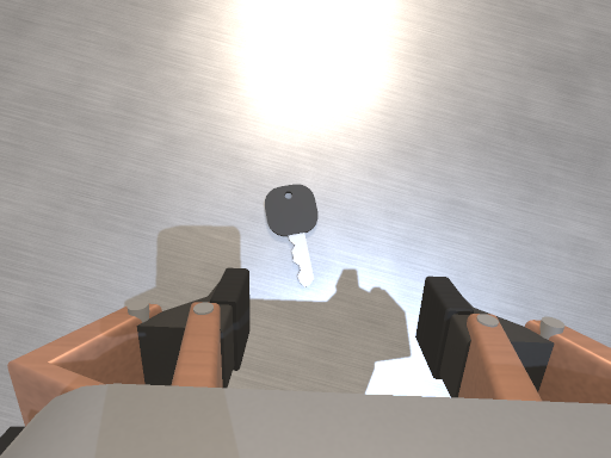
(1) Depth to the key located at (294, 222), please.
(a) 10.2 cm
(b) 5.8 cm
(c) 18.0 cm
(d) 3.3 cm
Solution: c
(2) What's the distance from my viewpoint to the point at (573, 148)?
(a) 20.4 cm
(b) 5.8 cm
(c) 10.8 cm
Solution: a
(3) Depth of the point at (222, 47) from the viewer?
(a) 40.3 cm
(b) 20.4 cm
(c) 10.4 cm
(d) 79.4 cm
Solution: b
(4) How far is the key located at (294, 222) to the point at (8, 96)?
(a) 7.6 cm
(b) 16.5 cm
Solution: b
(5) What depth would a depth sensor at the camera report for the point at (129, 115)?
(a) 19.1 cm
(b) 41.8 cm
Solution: a
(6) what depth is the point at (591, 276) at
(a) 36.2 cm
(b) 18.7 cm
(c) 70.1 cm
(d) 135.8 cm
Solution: b
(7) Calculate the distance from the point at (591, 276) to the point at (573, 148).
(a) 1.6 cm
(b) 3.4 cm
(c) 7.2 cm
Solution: c
